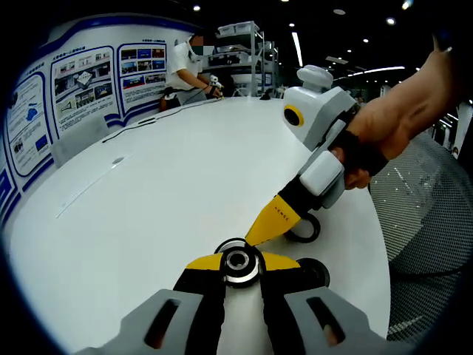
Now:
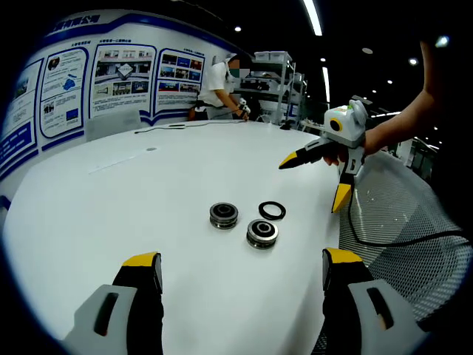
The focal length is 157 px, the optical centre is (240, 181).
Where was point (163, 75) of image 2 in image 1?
[125, 72]
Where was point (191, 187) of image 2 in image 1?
[174, 214]
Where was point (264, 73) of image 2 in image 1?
[231, 47]
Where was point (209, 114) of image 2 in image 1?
[181, 99]
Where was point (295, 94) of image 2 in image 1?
[267, 63]
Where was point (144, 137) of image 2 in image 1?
[113, 145]
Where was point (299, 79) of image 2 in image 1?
[269, 47]
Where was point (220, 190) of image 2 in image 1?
[217, 209]
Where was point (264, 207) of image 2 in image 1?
hidden
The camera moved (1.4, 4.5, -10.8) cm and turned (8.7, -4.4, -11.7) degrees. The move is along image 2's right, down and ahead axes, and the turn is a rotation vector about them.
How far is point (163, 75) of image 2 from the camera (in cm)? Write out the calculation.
Match in image 1: (125, 72)
Lens distortion: too large to triangulate
Depth by eye ≈ 172.7 cm
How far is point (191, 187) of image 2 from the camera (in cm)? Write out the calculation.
Match in image 1: (174, 214)
Lens distortion: too large to triangulate
Depth by eye ≈ 30.2 cm
